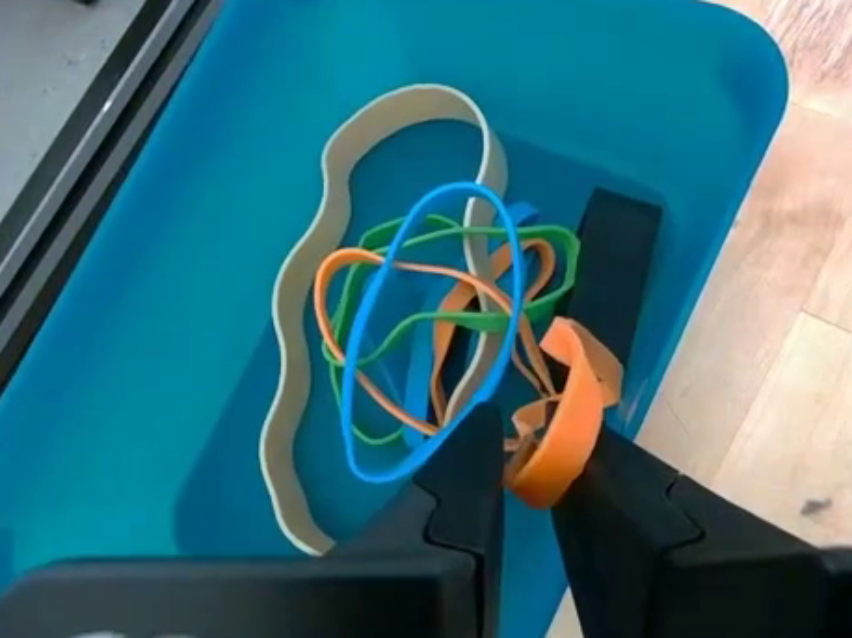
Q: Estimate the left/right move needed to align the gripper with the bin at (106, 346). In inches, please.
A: Left 4.1 inches.
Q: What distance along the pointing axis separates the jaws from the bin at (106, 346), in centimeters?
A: About 4.9 centimeters.
